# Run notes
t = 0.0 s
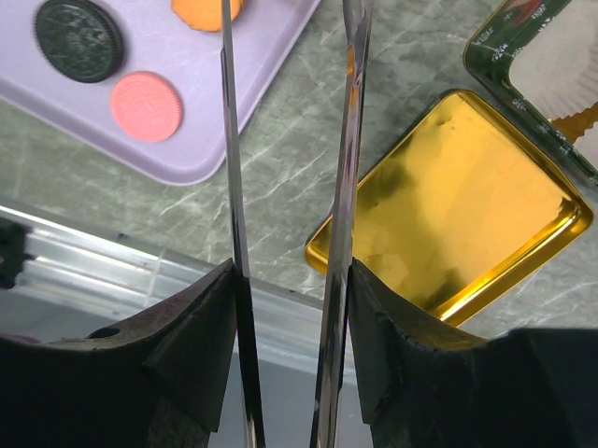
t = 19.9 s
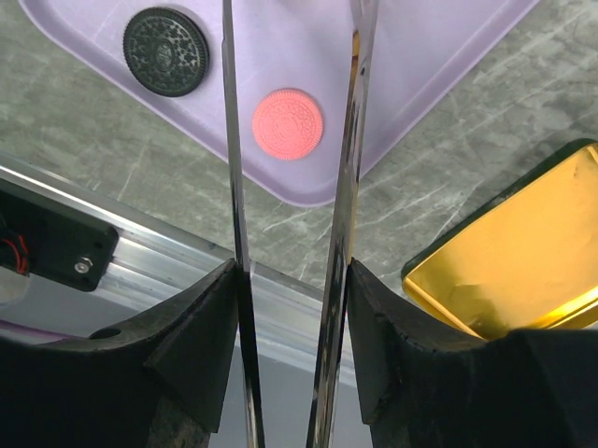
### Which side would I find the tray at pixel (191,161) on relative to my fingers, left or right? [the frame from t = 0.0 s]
I'd say left.

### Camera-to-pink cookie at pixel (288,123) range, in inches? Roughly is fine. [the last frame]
That's 9 in.

